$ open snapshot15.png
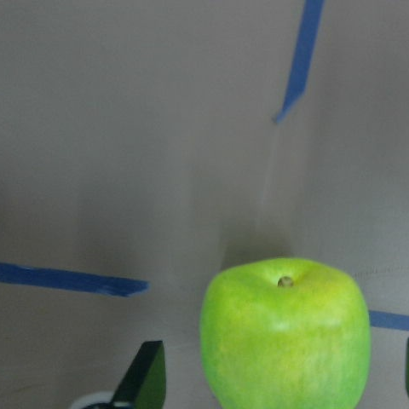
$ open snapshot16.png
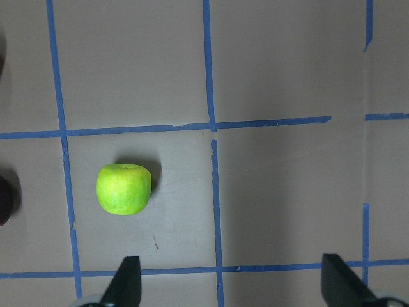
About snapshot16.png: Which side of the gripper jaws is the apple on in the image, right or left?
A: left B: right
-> A
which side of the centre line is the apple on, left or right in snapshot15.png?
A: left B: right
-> B
